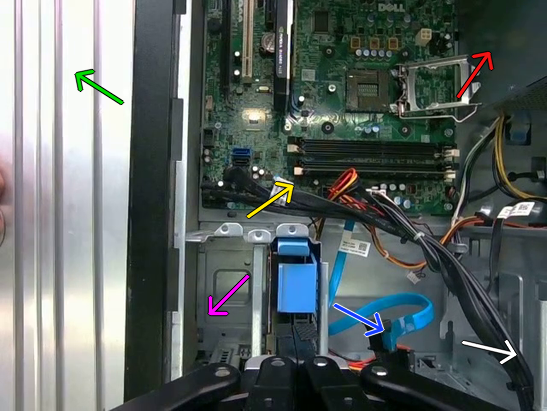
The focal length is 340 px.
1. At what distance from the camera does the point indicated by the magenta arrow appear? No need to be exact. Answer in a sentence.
In camera coordinates, the point indicated by the magenta arrow has a depth of 13 inches.
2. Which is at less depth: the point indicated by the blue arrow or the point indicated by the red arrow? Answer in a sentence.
From the camera's viewpoint, the closer of the point indicated by the blue arrow and the point indicated by the red arrow is the point indicated by the blue arrow.
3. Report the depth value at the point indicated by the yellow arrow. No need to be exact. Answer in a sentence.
The camera's distance to the point indicated by the yellow arrow comes out to 10 inches.
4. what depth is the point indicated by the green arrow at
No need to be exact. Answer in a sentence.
Looking through the camera, the point indicated by the green arrow is about 13 inches away.
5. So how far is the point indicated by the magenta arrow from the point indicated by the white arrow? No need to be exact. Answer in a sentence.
The vector from the point indicated by the magenta arrow to the point indicated by the white arrow has a length of 10 inches.
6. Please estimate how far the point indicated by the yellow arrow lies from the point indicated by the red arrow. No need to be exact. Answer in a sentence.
The Euclidean distance from the point indicated by the yellow arrow to the point indicated by the red arrow measures 9 inches.
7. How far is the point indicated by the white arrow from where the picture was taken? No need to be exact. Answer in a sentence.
The point indicated by the white arrow appears at a camera distance of 8 inches.
